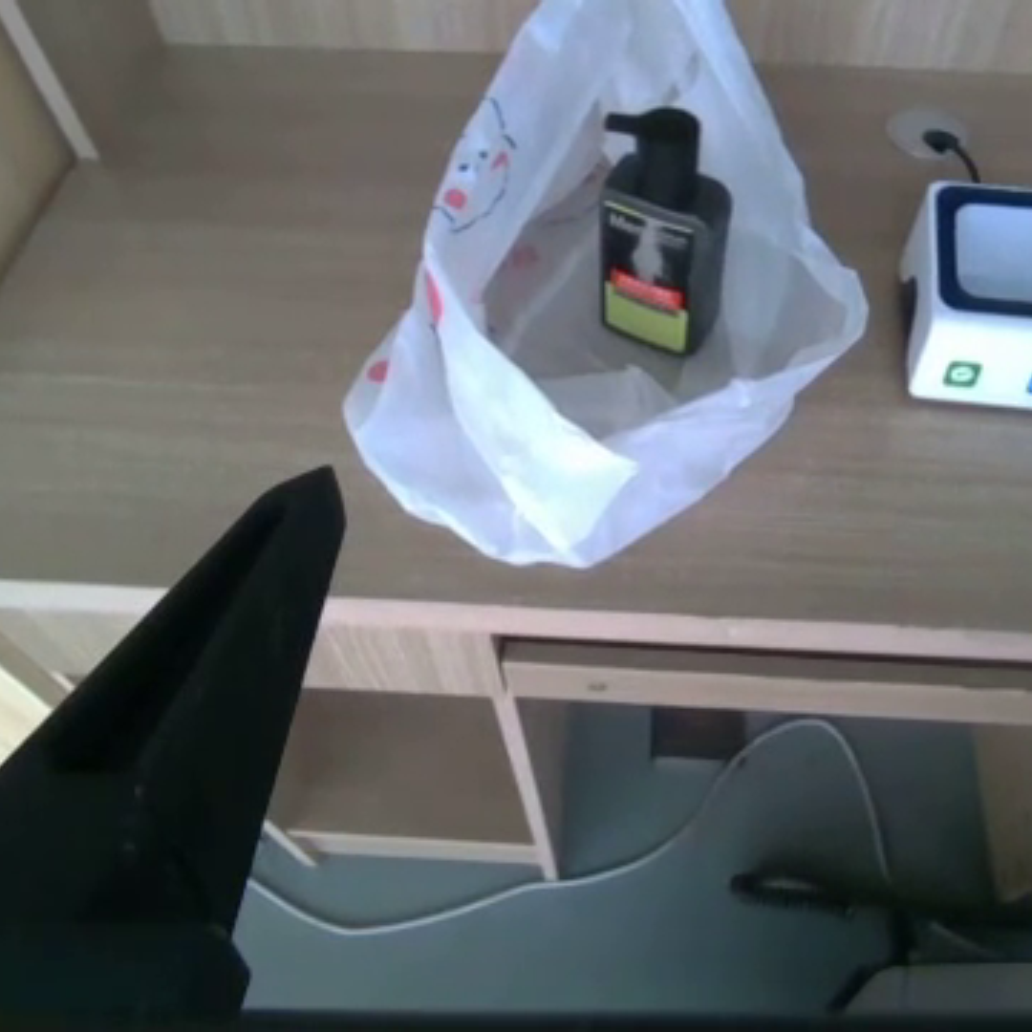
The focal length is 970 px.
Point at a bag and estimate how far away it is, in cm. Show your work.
Pixel: (543, 431)
Edges: (440, 187), (801, 387)
Size in pixels = sqrt((801 - 440)**2 + (387 - 187)**2) = 413 px
True size ~ 18.8 cm
Distance = focal length * true size / size in pixels = 970 * 18.8 / 413 = 44.2 cm
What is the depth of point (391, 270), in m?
0.59
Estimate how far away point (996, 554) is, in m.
0.47
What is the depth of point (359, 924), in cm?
104.5
